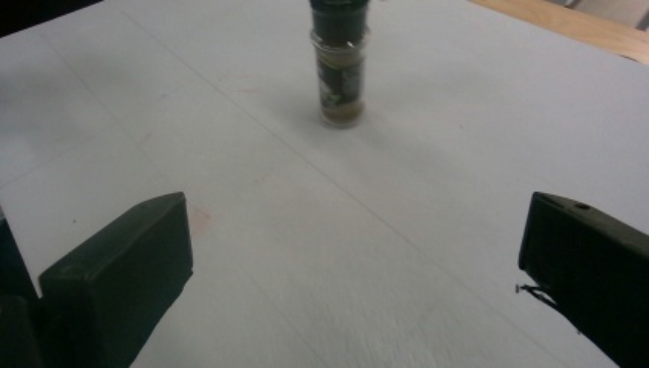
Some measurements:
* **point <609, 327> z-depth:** 6.8 centimeters.
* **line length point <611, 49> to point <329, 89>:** 32.6 centimeters.
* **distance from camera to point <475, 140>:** 27.2 centimeters.
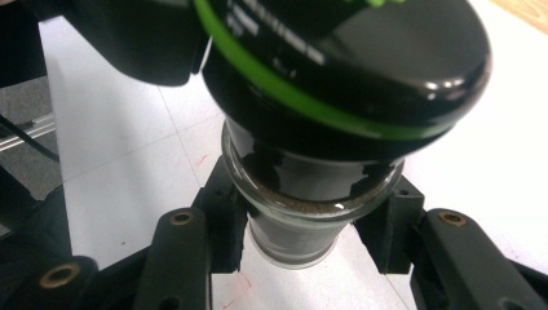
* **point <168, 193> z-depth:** 23.6 centimeters.
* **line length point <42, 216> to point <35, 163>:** 85.1 centimeters.
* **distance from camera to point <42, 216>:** 31.8 centimeters.
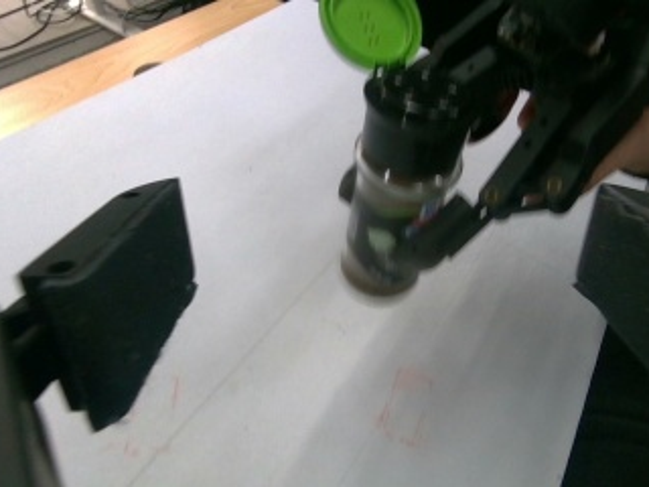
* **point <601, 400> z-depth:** 28.1 centimeters.
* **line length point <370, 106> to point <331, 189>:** 24.6 centimeters.
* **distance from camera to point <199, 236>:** 34.7 centimeters.
